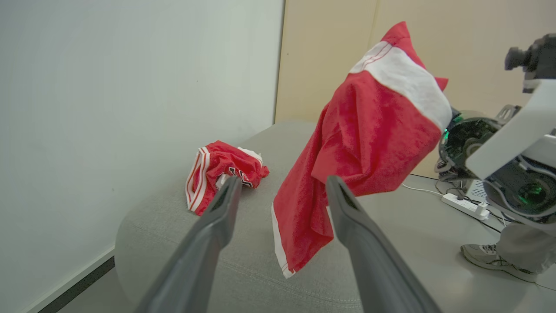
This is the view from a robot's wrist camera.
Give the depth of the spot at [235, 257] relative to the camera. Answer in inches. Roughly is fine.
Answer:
I'd say 14 inches.
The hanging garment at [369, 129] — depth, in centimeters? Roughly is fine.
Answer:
About 17 centimeters.
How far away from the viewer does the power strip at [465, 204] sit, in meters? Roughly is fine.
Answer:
About 1.09 meters.
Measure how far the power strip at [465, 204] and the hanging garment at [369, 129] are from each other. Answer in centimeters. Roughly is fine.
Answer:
About 132 centimeters apart.
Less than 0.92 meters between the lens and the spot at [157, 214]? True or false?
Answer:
true
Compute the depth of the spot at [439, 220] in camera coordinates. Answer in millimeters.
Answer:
Depth: 1005 millimeters.
